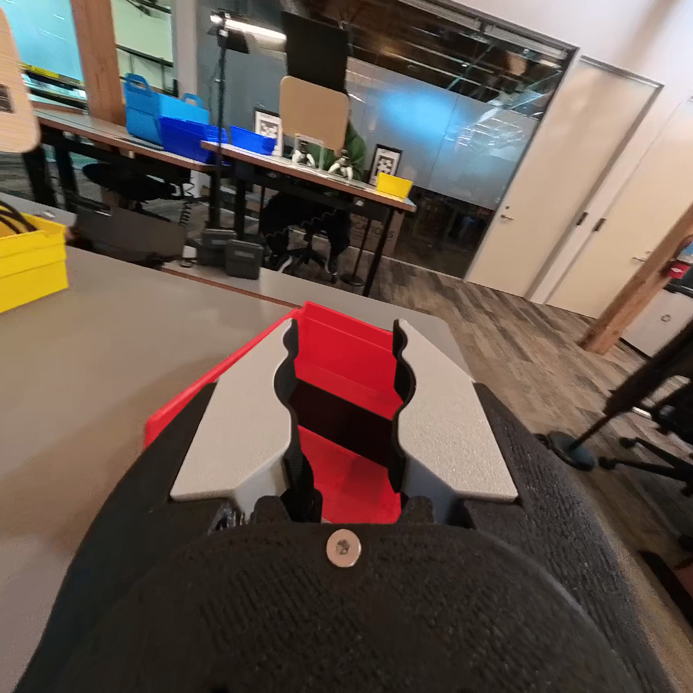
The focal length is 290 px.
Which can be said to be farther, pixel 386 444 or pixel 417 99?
pixel 417 99

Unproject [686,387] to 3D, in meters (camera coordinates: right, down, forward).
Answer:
(1.594, 0.192, 1.364)

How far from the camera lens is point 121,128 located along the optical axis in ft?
6.79

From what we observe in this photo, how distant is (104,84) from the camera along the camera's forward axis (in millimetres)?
2173

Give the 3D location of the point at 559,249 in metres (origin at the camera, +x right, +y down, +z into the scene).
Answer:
(2.748, -1.254, 3.749)

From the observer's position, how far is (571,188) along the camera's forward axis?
11.317ft

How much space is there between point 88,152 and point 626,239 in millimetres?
5404

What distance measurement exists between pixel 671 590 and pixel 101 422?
1867mm

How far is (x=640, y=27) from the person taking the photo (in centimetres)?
269.8

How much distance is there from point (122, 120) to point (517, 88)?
376.0 centimetres

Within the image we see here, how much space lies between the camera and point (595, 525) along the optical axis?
57mm

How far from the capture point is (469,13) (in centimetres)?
273.3

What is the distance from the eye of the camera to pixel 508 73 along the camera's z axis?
2.98m

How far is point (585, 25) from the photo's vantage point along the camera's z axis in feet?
8.92

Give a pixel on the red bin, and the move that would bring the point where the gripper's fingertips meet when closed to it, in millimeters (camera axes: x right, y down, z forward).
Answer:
(337, 337), offset (-13, 0, 290)

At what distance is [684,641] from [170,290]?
1.86m

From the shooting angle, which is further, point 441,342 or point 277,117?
point 277,117

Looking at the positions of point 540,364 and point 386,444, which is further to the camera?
point 540,364
